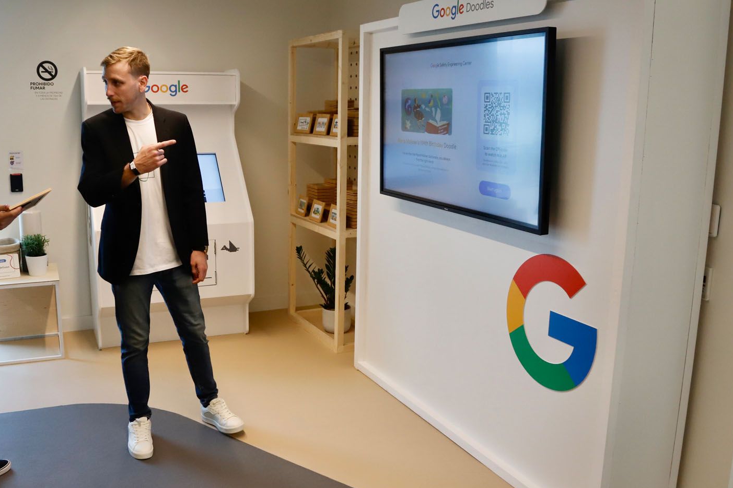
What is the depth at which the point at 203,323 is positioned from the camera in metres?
3.14

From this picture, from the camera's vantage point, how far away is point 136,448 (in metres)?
3.01

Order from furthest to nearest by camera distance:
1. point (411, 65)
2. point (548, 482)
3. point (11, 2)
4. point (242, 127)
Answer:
point (242, 127), point (11, 2), point (411, 65), point (548, 482)

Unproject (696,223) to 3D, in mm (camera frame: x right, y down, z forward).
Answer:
(1170, -75, 2471)

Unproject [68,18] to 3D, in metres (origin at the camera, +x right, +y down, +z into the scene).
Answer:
(-2.02, -1.53, 4.44)

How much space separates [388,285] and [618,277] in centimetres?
164

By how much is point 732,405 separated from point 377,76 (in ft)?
7.68

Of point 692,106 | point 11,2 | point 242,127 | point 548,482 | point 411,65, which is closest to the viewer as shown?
point 692,106

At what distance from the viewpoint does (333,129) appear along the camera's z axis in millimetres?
4435

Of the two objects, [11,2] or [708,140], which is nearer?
[708,140]

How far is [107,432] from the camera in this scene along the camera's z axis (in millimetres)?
3256

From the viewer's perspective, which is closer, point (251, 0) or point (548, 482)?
point (548, 482)

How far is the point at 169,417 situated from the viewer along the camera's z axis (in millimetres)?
3442

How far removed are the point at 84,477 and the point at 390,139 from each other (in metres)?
2.21

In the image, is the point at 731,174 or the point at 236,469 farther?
the point at 236,469

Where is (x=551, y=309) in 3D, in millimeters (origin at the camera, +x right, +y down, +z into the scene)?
(729, 258, 2708)

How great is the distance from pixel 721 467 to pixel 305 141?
10.4 ft

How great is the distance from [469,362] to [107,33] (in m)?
3.33

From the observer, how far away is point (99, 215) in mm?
4298

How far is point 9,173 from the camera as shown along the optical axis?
14.5 feet

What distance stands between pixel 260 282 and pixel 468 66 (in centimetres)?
299

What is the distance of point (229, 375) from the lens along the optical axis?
4.03m

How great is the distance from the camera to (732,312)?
246 cm
